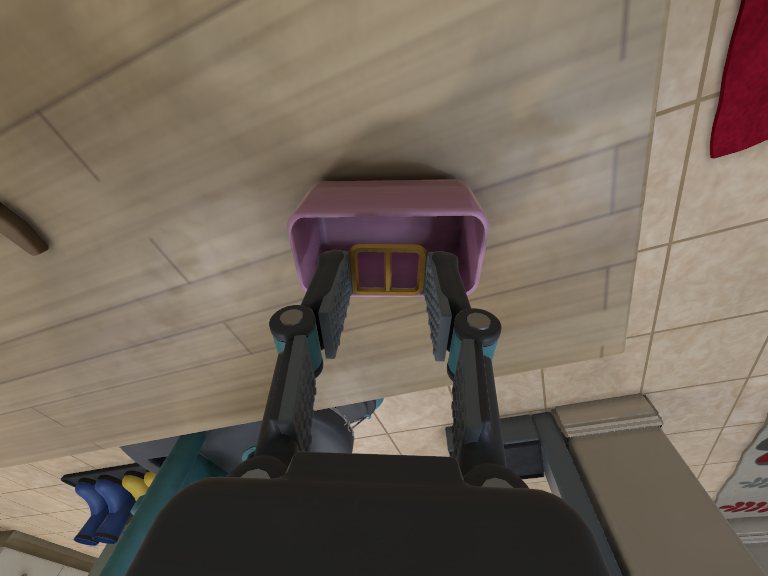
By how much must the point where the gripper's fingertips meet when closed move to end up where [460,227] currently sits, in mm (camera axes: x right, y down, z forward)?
(48, -40, 64)

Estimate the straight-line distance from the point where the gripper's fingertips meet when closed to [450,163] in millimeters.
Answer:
95

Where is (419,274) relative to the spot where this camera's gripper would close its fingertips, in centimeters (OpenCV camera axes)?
(1.5, -0.8, 0.8)

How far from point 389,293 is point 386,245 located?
0.084 feet

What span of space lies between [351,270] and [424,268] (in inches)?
1.33

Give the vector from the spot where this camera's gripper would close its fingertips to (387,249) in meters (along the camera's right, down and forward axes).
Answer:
(0.000, -0.018, 0.001)

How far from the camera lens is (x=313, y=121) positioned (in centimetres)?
17.2

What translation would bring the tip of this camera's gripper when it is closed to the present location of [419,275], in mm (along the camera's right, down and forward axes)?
(15, -7, 8)

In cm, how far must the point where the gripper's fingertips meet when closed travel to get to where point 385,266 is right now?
1.3

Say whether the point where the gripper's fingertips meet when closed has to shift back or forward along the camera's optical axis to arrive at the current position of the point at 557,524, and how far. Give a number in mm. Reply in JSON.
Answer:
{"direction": "back", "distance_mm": 90}

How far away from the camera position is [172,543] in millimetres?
44

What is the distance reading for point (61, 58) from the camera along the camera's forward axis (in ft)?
0.521

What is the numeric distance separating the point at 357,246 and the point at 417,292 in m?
0.037

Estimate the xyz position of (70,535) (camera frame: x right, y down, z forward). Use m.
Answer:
(-2.327, 1.837, 2.301)

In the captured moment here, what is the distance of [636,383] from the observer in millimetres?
1052

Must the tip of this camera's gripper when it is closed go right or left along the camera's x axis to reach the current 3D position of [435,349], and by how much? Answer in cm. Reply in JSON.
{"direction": "right", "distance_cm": 1.8}

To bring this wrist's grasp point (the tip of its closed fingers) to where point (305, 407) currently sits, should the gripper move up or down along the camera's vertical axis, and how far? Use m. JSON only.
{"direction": "down", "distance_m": 0.033}

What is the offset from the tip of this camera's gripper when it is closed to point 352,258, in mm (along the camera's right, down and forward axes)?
(-16, -15, 4)

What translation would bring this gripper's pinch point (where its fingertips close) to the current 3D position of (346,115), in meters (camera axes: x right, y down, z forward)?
(-0.022, -0.096, 0.033)

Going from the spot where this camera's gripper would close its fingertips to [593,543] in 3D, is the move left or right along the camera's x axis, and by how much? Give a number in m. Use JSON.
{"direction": "right", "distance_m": 0.030}
